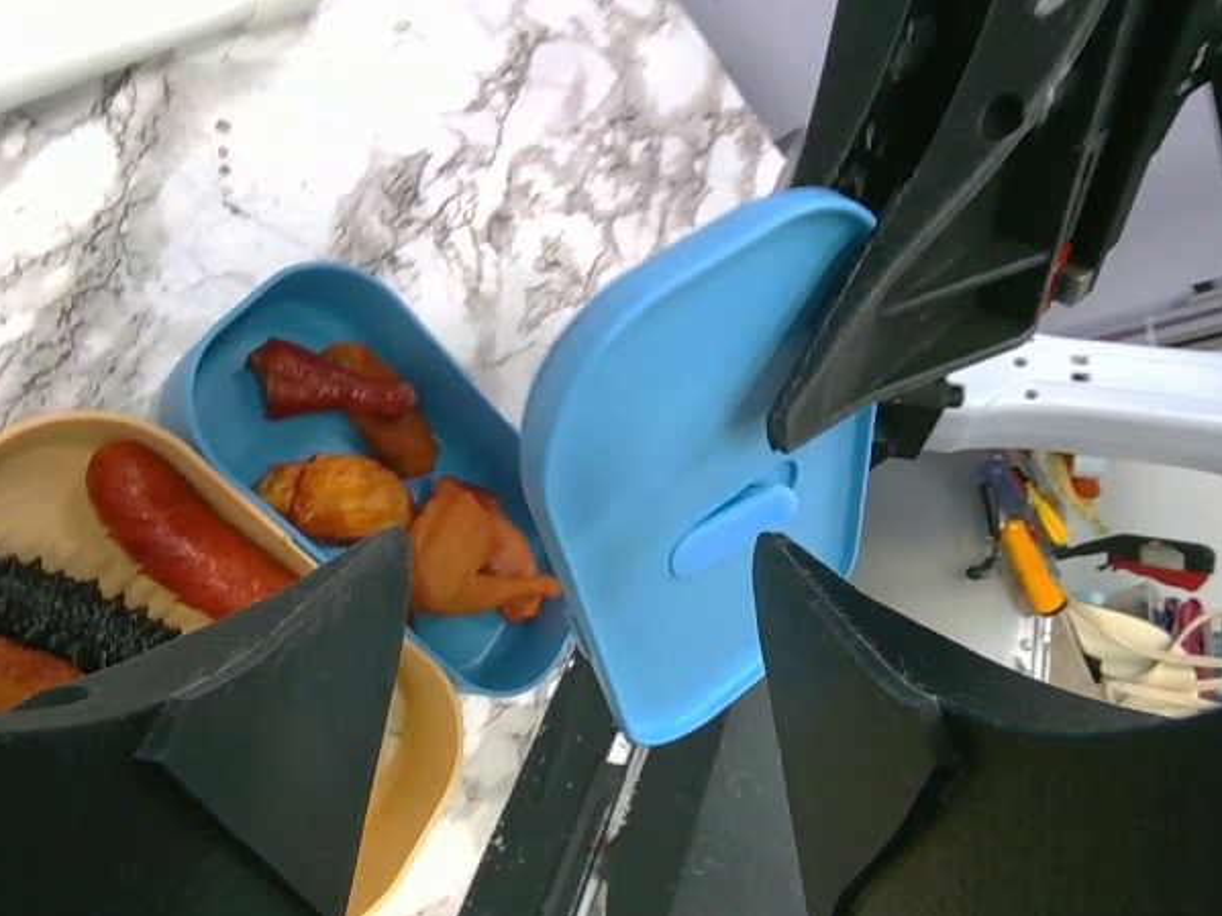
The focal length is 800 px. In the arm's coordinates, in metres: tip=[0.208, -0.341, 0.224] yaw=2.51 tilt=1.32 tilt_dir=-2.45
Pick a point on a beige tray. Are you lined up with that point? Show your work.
Beige tray: pixel (23, 500)
Where the gripper would land if lowered straight down: (207, 640)
Offset right in the image: about -0.066 m
Offset up in the image: about 0.037 m
Image right, in the arm's axes = (cos(yaw), sin(yaw)) = (cos(2.51), sin(2.51)) = (-0.807, 0.590)
Image up, in the arm's axes = (-sin(yaw), cos(yaw)) = (-0.590, -0.807)
Move = offset right * image right + offset up * image up = -0.066 * (-0.807, 0.590) + 0.037 * (-0.590, -0.807) = (0.031, -0.069) m
New position = tip + move = (0.208, -0.341) + (0.031, -0.069) = (0.239, -0.410) m
Distance to move = sqrt(0.031^2 + (-0.069)^2) = 0.076 m
Lined up (within 0.02 m)? 0.076 >= 0.02, so no
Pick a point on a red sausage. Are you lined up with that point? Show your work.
Red sausage: pixel (154, 515)
Where the gripper would land if lowered straight down: (207, 640)
Offset right in the image: about -0.033 m
Offset up in the image: about 0.034 m
Image right, in the arm's axes = (cos(yaw), sin(yaw)) = (cos(2.51), sin(2.51)) = (-0.807, 0.590)
Image up, in the arm's axes = (-sin(yaw), cos(yaw)) = (-0.590, -0.807)
Move = offset right * image right + offset up * image up = -0.033 * (-0.807, 0.590) + 0.034 * (-0.590, -0.807) = (0.007, -0.047) m
New position = tip + move = (0.208, -0.341) + (0.007, -0.047) = (0.215, -0.388) m
Distance to move = sqrt(0.007^2 + (-0.047)^2) = 0.048 m
Lined up (within 0.02 m)? 0.048 >= 0.02, so no
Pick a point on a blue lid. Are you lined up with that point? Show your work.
Blue lid: pixel (657, 480)
Where the gripper would land if lowered straight down: (207, 640)
Offset right in the image: about 0.031 m
Offset up in the image: about 0.022 m
Image right, in the arm's axes = (cos(yaw), sin(yaw)) = (cos(2.51), sin(2.51)) = (-0.807, 0.590)
Image up, in the arm's axes = (-sin(yaw), cos(yaw)) = (-0.590, -0.807)
Move = offset right * image right + offset up * image up = 0.031 * (-0.807, 0.590) + 0.022 * (-0.590, -0.807) = (-0.038, 0.001) m
New position = tip + move = (0.208, -0.341) + (-0.038, 0.001) = (0.170, -0.340) m
Distance to move = sqrt((-0.038)^2 + 0.001^2) = 0.038 m
Lined up (within 0.02 m)? 0.038 >= 0.02, so no
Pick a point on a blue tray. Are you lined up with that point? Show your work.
Blue tray: pixel (317, 304)
Where the gripper would land if lowered straight down: (207, 640)
Offset right in the image: about 0.013 m
Offset up in the image: about 0.133 m
Image right, in the arm's axes = (cos(yaw), sin(yaw)) = (cos(2.51), sin(2.51)) = (-0.807, 0.590)
Image up, in the arm's axes = (-sin(yaw), cos(yaw)) = (-0.590, -0.807)
Move = offset right * image right + offset up * image up = 0.013 * (-0.807, 0.590) + 0.133 * (-0.590, -0.807) = (-0.089, -0.100) m
New position = tip + move = (0.208, -0.341) + (-0.089, -0.100) = (0.119, -0.441) m
Distance to move = sqrt((-0.089)^2 + (-0.100)^2) = 0.134 m
Lined up (within 0.02 m)? 0.134 >= 0.02, so no
